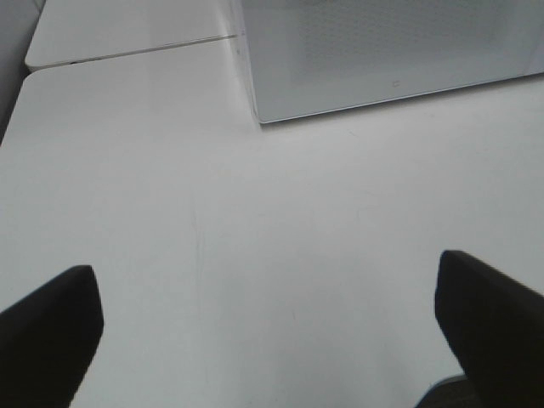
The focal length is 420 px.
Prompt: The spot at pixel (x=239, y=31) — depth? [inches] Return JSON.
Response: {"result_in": 18.1}

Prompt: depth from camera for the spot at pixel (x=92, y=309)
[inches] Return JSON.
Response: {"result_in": 4.6}

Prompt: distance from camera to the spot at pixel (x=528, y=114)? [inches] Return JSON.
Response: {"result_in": 20.5}

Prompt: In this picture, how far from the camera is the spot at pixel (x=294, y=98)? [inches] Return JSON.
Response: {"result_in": 20.2}

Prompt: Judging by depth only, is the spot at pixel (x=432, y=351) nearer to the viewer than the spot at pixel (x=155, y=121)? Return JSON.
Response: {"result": true}

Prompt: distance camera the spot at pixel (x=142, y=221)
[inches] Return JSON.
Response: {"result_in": 18.5}

